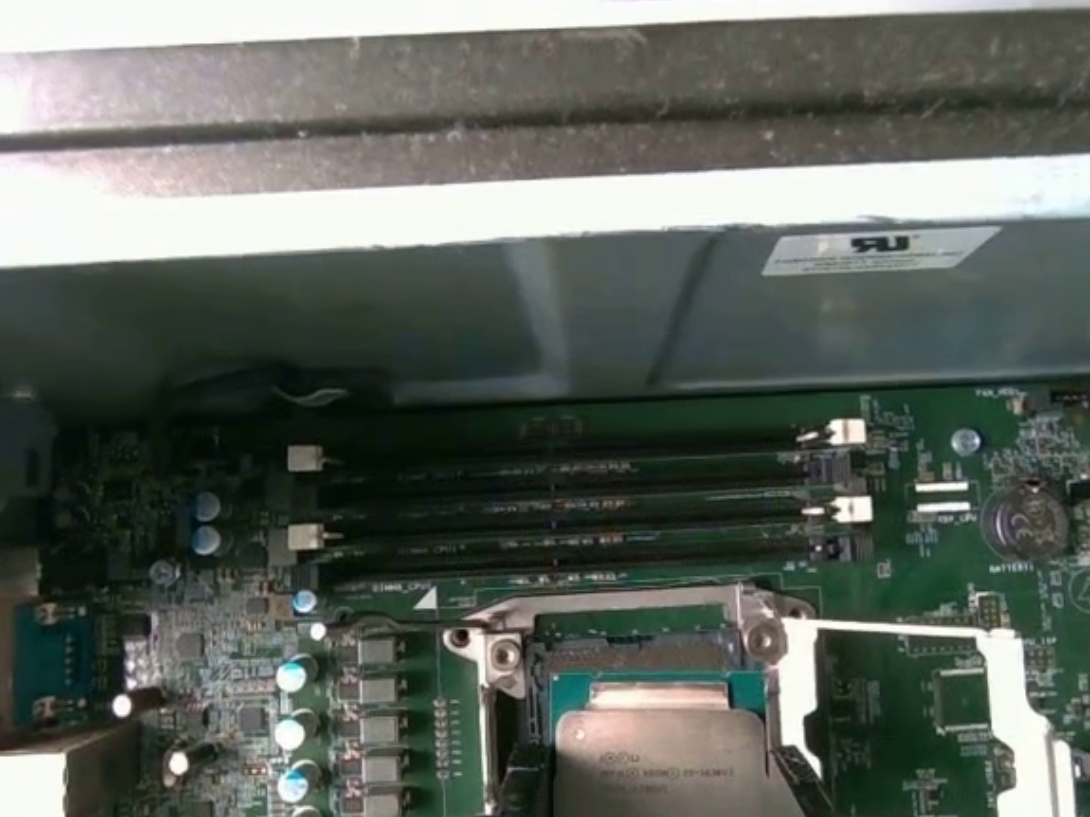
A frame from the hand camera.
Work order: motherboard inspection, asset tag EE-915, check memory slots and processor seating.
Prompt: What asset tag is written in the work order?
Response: The asset tag is EE-915.

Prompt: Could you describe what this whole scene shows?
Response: This is a view into the metal case of a computer, with a green circuit board at the bottom. The board carries a metal-topped processor in a bracket, long dark memory slots, small round capacitors and a coin battery. A shiny metal edge and a grey side panel with a white label fill the upper part.

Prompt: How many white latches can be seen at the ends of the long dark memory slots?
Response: There are four white latches visible.

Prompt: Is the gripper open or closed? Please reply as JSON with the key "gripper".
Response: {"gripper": "open"}

Prompt: To grasp the coin battery at column 1024, row 512, what opening width is needed? Answer in millimetres. A rough figure will do. Reply in plain English.
Response: I'd say 24 millimeters.

